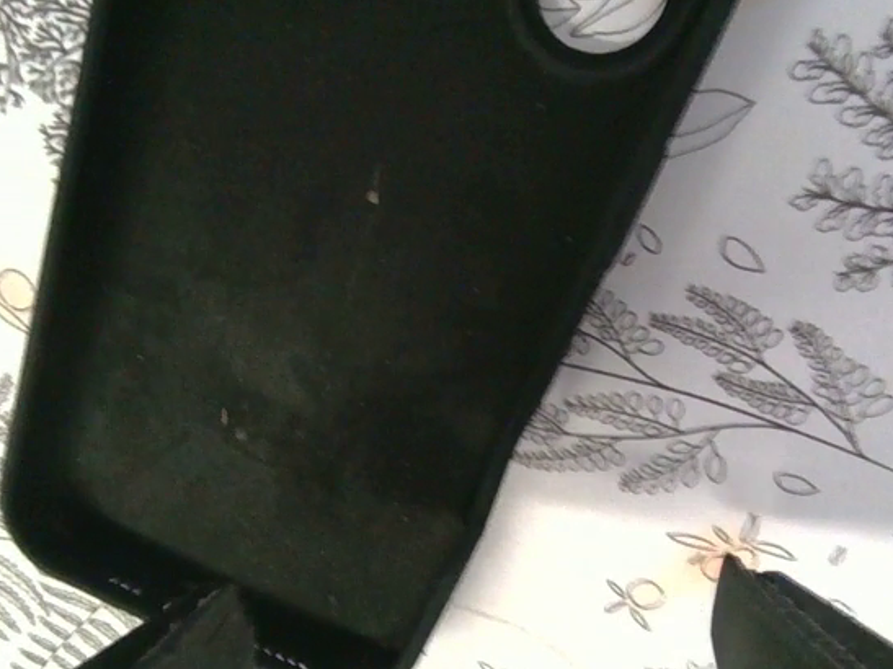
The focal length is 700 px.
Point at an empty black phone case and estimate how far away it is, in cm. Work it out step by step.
Position in the image: (310, 299)
Opposite edges: (72, 120), (566, 350)
Apparent size = sqrt((566 - 72)^2 + (350 - 120)^2) = 545 px
Actual size: about 8.0 cm
Distance = focal length * actual size / apparent size = 700 * 8.0 / 545 = 10.3 cm
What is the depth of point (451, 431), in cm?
11.2
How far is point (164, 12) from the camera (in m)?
0.098
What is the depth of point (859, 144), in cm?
9.3
